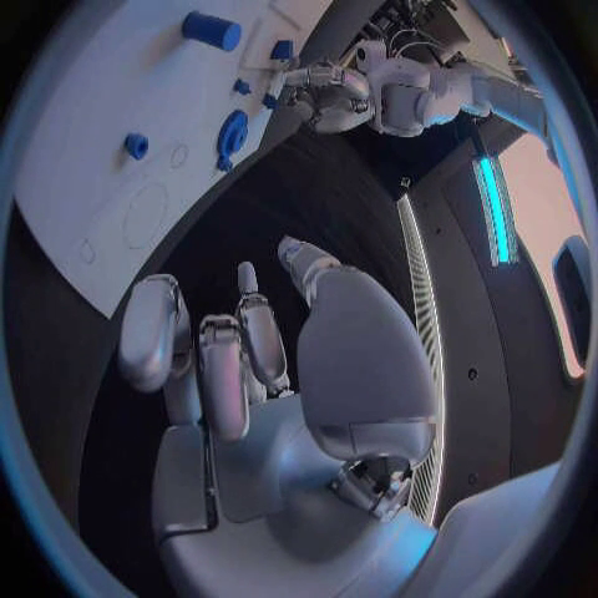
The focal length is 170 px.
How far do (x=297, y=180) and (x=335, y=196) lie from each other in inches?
13.93

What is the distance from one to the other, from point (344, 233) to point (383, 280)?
1.438ft

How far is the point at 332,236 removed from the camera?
102.4 cm

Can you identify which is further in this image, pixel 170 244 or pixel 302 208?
pixel 302 208

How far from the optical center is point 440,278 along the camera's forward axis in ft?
3.941

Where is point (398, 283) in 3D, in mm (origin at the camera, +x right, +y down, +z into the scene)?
(941, -112, 1343)

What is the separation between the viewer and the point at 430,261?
1.358 metres

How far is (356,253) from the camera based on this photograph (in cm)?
111.2

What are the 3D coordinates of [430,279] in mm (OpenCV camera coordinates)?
(1321, -149, 1300)

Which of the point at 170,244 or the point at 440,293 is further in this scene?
the point at 440,293

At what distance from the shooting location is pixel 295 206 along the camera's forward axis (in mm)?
939

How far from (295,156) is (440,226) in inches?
63.41

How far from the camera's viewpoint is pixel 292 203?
93.0 cm

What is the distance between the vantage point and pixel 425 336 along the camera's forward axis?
1.152 meters

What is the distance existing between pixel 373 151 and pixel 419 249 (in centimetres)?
131.2

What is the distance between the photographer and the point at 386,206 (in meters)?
1.780

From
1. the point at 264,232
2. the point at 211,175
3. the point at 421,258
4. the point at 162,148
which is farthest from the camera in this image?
the point at 421,258

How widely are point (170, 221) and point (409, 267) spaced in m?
2.025

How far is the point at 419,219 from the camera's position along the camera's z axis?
1.663m

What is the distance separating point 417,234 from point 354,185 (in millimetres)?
933

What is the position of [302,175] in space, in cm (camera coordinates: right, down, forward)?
(5.8, -70.2, 106.3)

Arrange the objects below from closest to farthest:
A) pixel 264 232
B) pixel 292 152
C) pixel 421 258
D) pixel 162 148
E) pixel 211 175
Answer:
pixel 162 148 → pixel 211 175 → pixel 264 232 → pixel 292 152 → pixel 421 258

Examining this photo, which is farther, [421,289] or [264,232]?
[421,289]
